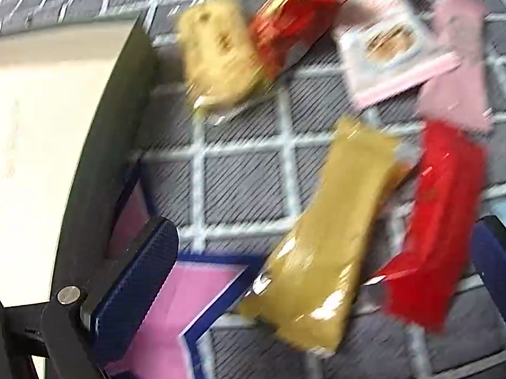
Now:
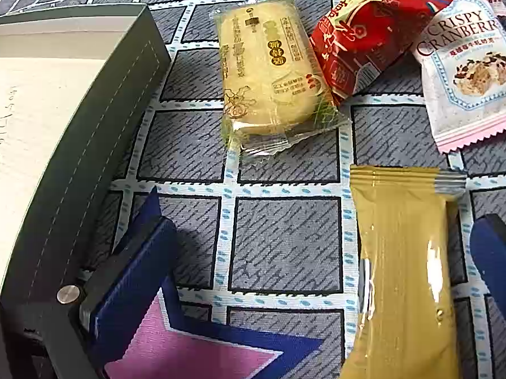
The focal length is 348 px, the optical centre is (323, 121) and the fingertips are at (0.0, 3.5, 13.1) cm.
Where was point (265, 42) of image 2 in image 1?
[216, 33]
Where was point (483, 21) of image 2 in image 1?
[390, 0]
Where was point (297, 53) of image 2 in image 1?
[241, 40]
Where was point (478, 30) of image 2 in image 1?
[385, 9]
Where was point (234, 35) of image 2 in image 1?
[191, 30]
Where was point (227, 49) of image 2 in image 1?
[186, 42]
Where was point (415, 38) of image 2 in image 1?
[333, 20]
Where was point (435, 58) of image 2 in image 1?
[350, 35]
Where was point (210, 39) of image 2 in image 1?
[171, 32]
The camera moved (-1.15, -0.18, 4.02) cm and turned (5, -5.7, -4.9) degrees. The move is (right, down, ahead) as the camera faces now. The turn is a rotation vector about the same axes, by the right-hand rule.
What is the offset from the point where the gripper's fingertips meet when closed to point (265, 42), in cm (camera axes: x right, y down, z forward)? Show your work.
Match in image 1: (216, 33)
Lens distortion: too large to triangulate
Depth ≈ 14.4 cm
Right of the camera ≈ -2.5 cm
Down from the camera ≈ -3.4 cm
From the fingertips = (right, down, depth) - fingertips = (-2.5, -3.4, 14.4) - (0.0, 3.5, 13.1) = (-2.5, -6.9, 1.3) cm
Is that point where the fingertips would close? no
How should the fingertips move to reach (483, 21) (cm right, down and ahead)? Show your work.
Match in image 1: (390, 0)
Lens distortion: too large to triangulate
Depth ≈ 13.7 cm
Right of the camera ≈ 7.1 cm
Down from the camera ≈ -4.4 cm
From the fingertips = (right, down, depth) - fingertips = (7.1, -4.4, 13.7) - (0.0, 3.5, 13.1) = (7.1, -7.9, 0.6) cm
Is that point where the fingertips would close? no
